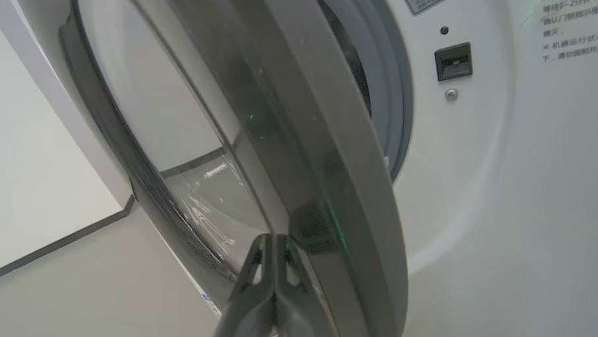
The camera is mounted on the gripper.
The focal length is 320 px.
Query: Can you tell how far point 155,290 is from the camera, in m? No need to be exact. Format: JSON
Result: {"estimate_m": 0.83}
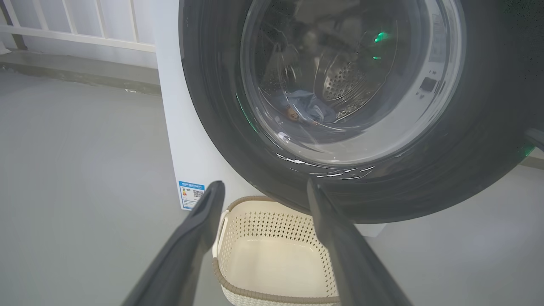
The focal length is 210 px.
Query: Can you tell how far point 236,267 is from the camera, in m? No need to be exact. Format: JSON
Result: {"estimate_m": 0.49}
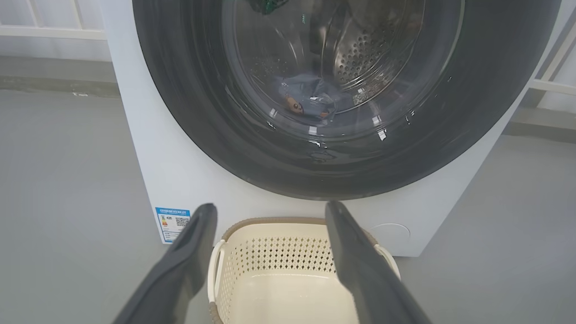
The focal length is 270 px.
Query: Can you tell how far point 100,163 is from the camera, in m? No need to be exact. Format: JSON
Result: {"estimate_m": 0.76}
